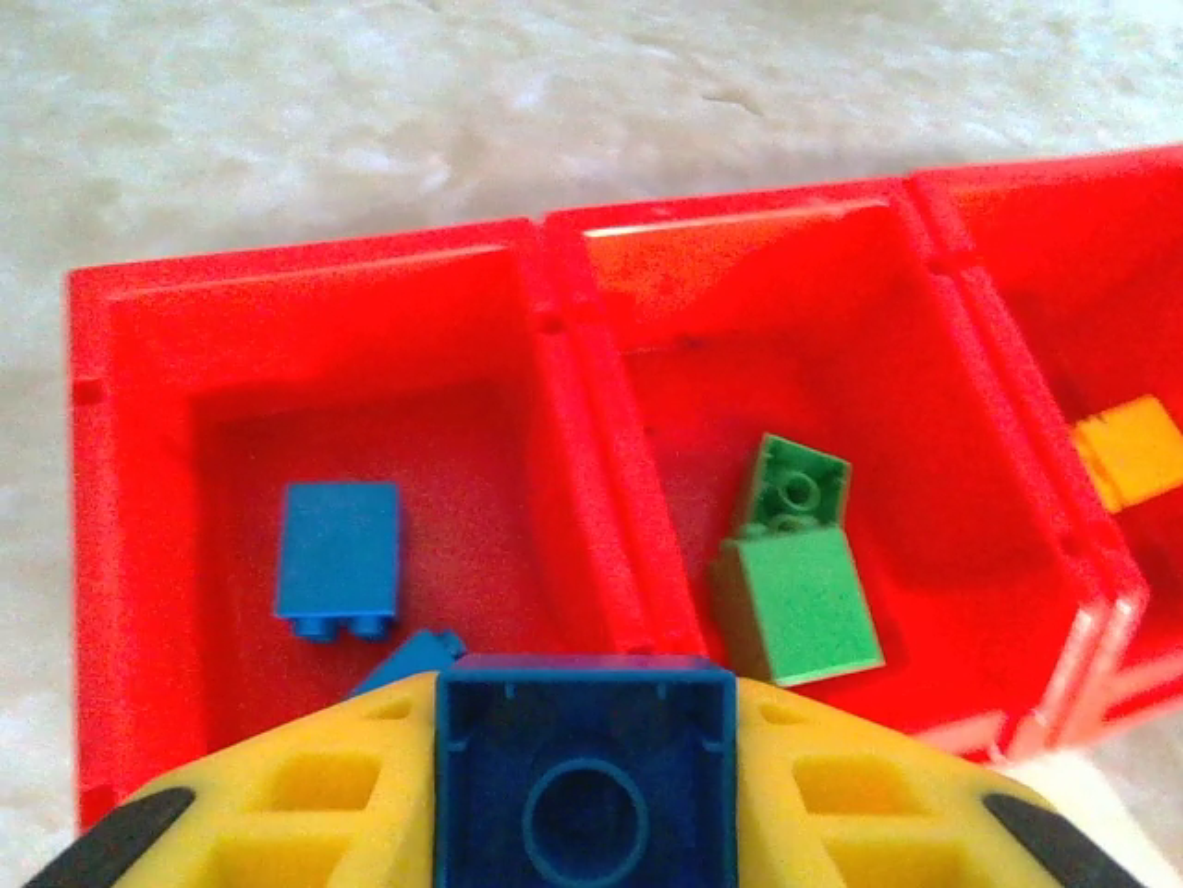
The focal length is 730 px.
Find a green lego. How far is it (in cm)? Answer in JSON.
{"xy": [790, 605], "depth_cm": 19.7}
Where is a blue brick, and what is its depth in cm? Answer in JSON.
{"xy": [585, 768], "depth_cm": 7.4}
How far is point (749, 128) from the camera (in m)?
0.335
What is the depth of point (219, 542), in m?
0.230
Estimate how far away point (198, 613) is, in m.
0.201
